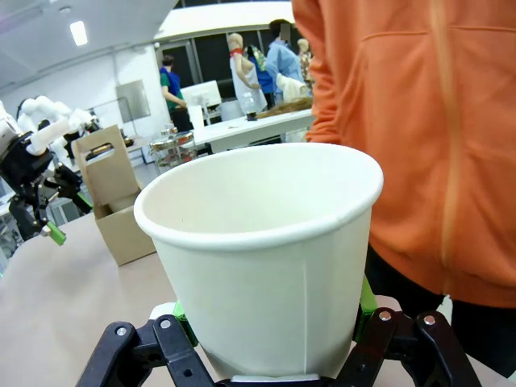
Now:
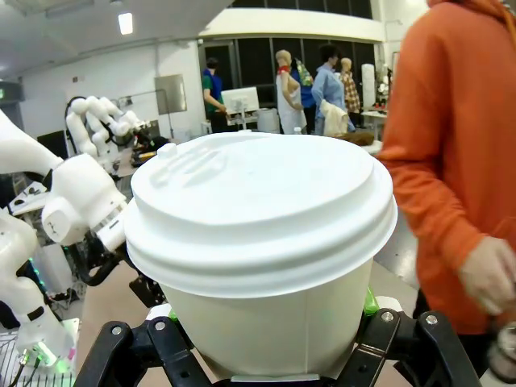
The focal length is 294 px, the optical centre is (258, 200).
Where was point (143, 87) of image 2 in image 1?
[104, 97]
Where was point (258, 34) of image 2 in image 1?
[214, 30]
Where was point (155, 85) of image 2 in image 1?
[116, 94]
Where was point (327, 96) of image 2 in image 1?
[283, 70]
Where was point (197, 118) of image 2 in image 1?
[162, 121]
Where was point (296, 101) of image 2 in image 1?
[252, 82]
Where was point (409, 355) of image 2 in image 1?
on the gripper
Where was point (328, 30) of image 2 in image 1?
[284, 18]
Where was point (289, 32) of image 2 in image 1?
[244, 25]
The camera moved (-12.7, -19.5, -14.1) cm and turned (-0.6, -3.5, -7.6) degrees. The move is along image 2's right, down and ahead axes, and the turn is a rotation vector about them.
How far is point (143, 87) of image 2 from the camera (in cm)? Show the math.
Same point in image 1: (104, 97)
Lens distortion: too large to triangulate
Depth by eye ~ 556.2 cm
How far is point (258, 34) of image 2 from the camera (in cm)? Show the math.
Same point in image 1: (214, 30)
Lens distortion: too large to triangulate
Depth by eye ~ 578.0 cm
